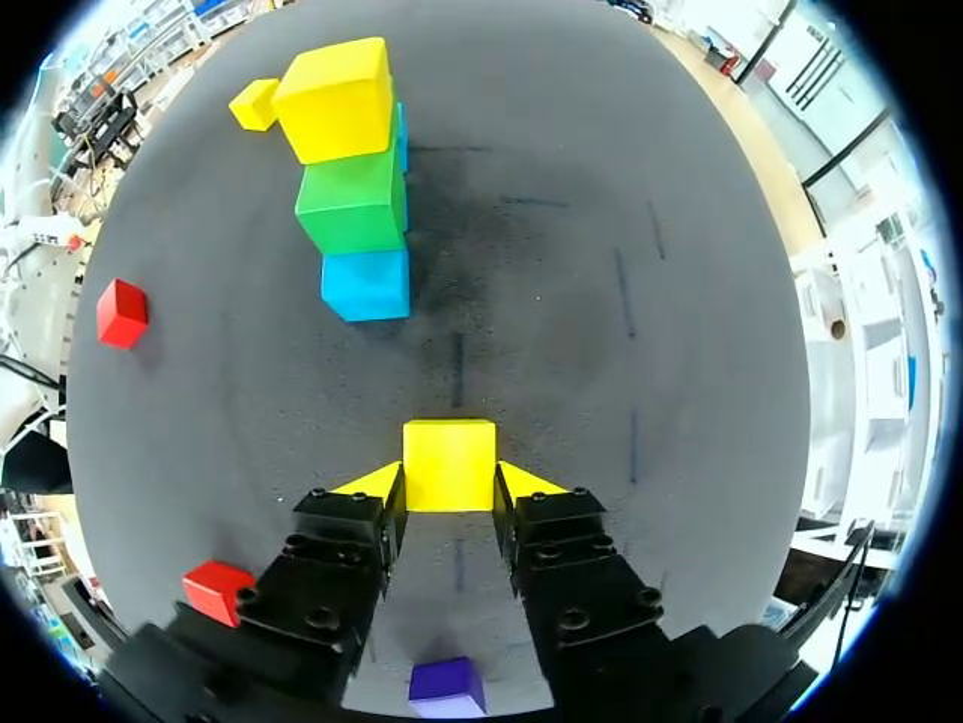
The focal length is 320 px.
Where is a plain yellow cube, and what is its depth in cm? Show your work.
Position in the image: (449, 452)
Endpoints: (404, 465), (494, 465)
Apparent span = 494 - 404 = 90 px
Real span ≈ 2.9 cm
Distance = focal length * real span / apparent span = 320 * 2.9 / 90 = 10.3 cm
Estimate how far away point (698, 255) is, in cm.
14.8
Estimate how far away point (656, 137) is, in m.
0.166
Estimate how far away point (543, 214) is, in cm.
14.7
